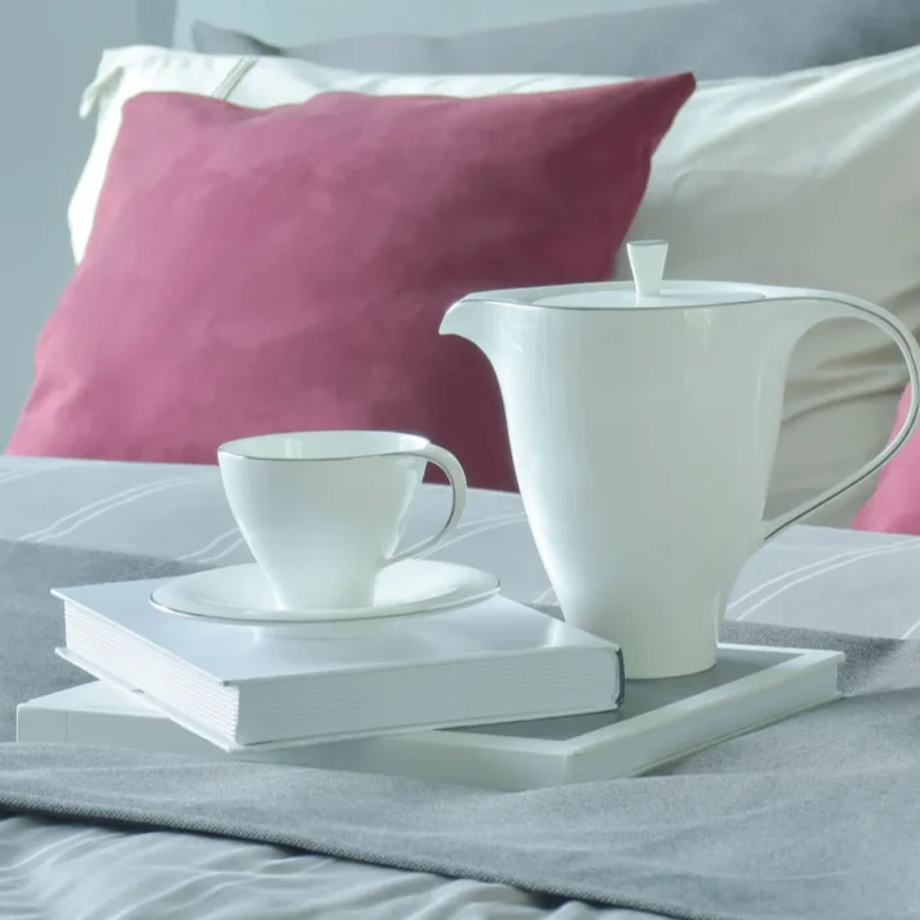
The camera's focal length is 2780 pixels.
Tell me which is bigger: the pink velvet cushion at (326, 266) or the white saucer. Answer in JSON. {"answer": "pink velvet cushion"}
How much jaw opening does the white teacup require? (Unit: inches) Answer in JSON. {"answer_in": 3.7}
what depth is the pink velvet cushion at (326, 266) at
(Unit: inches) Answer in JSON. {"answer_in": 70.5}
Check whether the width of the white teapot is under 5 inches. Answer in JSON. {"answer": false}
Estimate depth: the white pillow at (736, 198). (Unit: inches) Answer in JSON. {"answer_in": 75.9}
